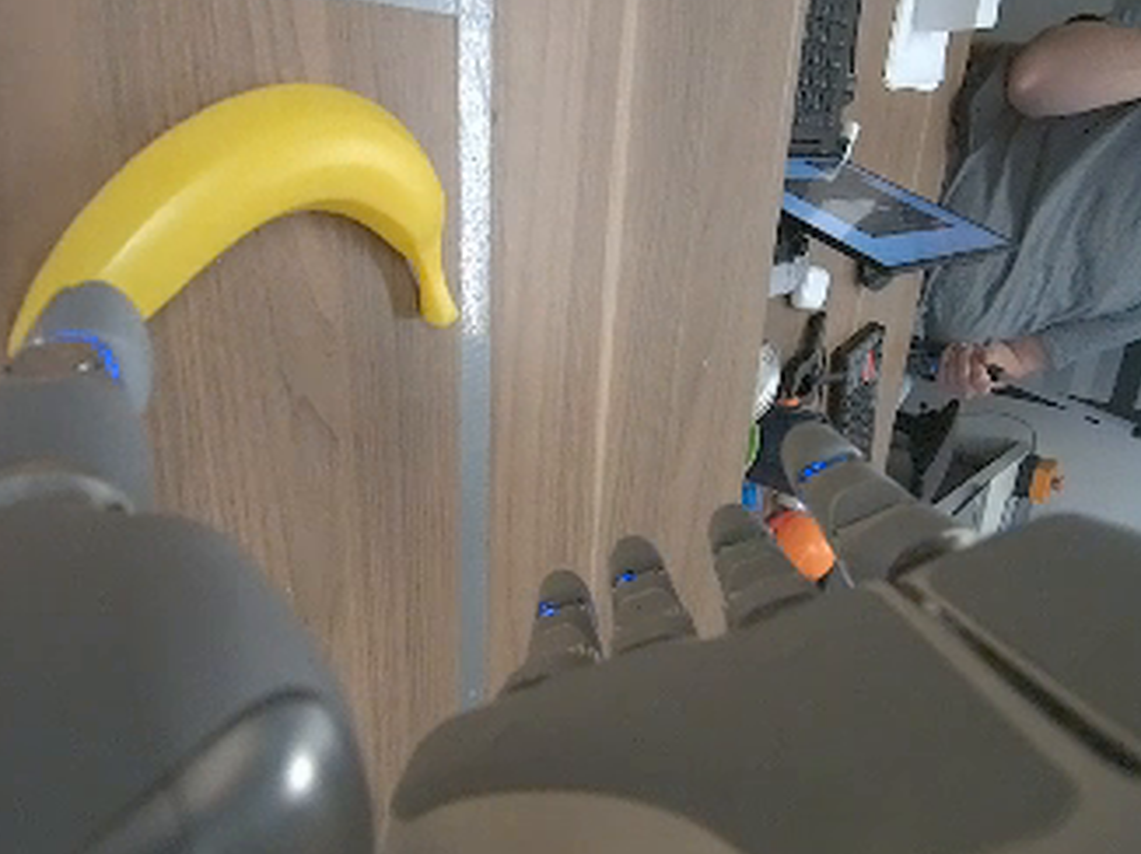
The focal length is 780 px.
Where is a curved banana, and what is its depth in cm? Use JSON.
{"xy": [295, 148], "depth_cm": 24.2}
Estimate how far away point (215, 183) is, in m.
0.23
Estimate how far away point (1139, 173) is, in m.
1.21
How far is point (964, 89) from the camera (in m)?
1.10
